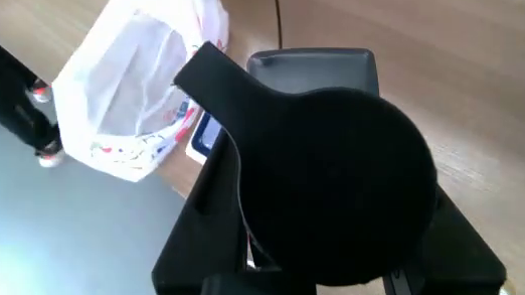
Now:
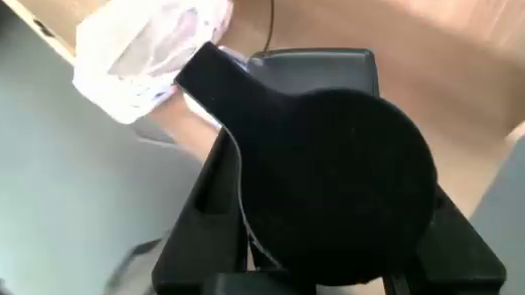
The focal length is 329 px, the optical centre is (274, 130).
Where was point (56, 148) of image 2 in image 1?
hidden
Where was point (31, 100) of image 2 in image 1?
hidden
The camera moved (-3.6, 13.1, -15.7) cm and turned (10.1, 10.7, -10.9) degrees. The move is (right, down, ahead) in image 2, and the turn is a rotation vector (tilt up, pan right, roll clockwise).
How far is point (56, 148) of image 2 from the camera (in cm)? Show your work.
Match in image 1: hidden, so can't triangulate
Depth by eye ≈ 143.9 cm
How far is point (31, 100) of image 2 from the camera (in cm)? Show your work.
Match in image 1: hidden, so can't triangulate
Depth by eye ≈ 158.6 cm
